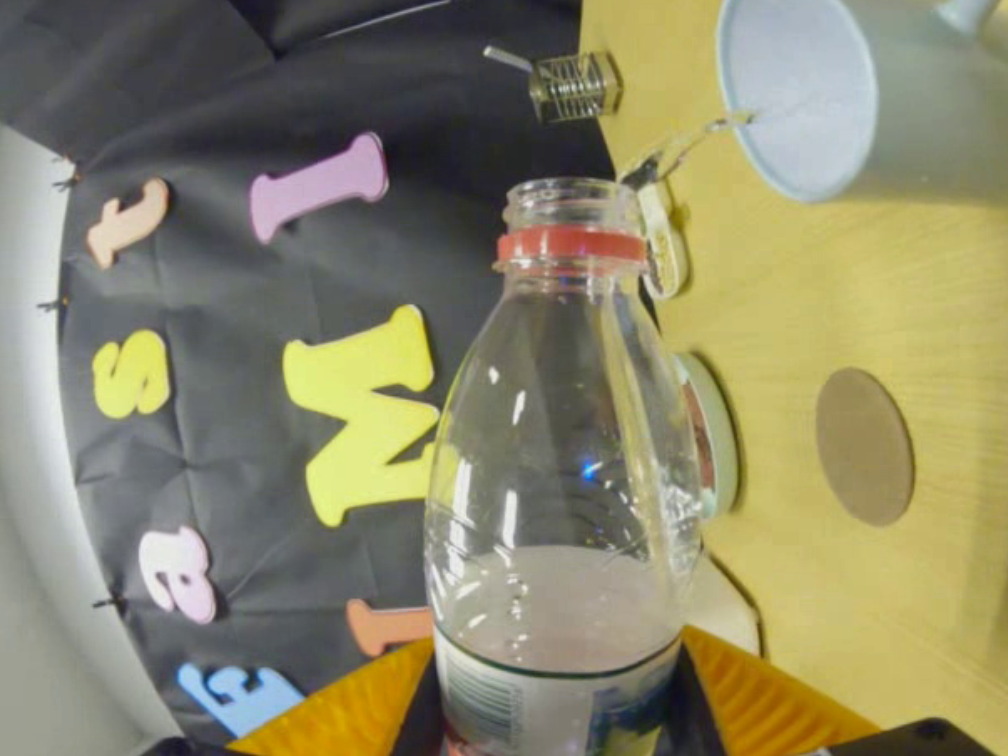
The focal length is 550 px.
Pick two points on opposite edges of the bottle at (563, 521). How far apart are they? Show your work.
Real span ~ 5.7 cm
Edges: (426, 502), (701, 541)
Span in pixels = sqrt((701 - 426)**2 + (541 - 502)**2) = 278 px
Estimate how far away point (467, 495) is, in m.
0.103
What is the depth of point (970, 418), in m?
0.226
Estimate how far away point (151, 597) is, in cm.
98.9
